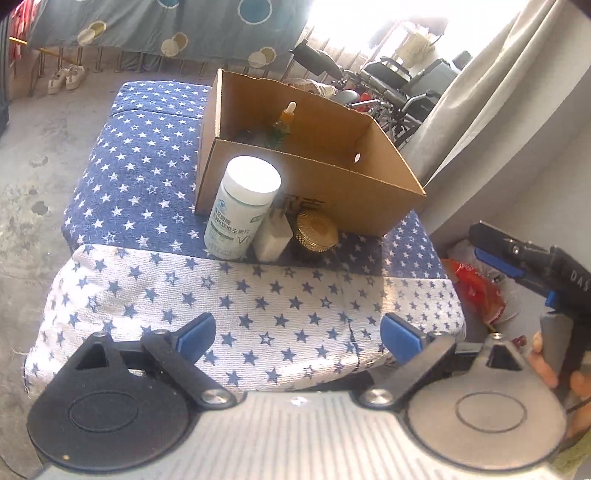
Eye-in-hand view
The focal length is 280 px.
Operator: Of pixel <457, 152> and pixel <143, 465>, which sits deeper in the scene?
(1) pixel <143, 465> (2) pixel <457, 152>
Robot: 2
Operator: Of pixel <318, 212> and pixel <439, 67>, which sits deeper in the scene?
(1) pixel <318, 212> (2) pixel <439, 67>
Robot: 2
Operator: Of pixel <495, 386> and pixel <271, 287>, which sits deeper in the scene?
(1) pixel <271, 287> (2) pixel <495, 386>
Robot: 1
Operator: How far is it from pixel <495, 386> over to pixel <271, 287>?
(1) 0.13 m (2) 0.57 m (3) 0.28 m
Robot: 3
Operator: What depth does the camera see pixel <387, 259> at?
(1) 0.31 m (2) 0.45 m (3) 0.22 m (4) 0.63 m
Robot: 2
